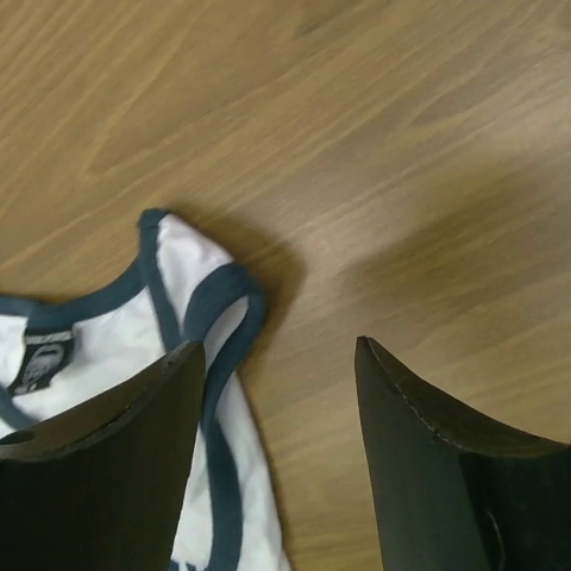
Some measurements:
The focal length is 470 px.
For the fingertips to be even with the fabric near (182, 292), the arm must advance 5.8 cm.
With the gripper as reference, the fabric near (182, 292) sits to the left.
